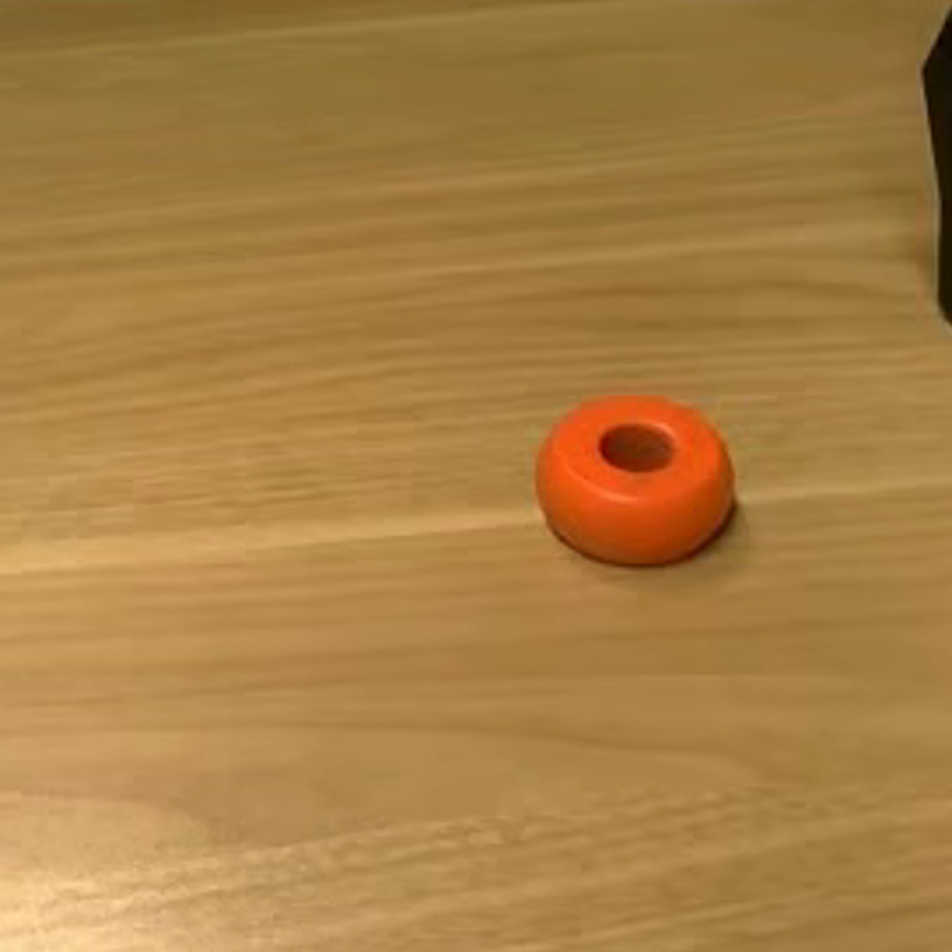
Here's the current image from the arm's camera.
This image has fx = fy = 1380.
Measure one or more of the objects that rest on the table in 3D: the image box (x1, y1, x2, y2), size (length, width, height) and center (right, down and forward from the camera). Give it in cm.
- orange toy ring: [536, 396, 735, 564]; [3.9, 3.8, 2.0]; [3.3, 0.5, 30.8] cm

